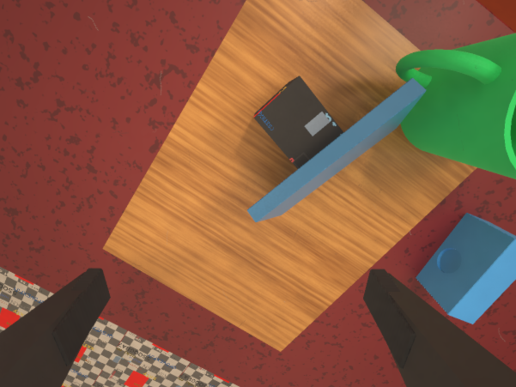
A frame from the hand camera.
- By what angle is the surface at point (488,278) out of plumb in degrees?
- Approx. 89°.
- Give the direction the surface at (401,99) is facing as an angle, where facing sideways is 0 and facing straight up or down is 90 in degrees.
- Approx. 63°.
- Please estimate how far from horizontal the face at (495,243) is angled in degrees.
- Approx. 90°.
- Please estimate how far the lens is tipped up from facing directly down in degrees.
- Approx. 20°.
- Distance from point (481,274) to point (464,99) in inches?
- Approx. 6.5 in.
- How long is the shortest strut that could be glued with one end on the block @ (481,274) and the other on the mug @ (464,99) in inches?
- Approx. 2.7 in.
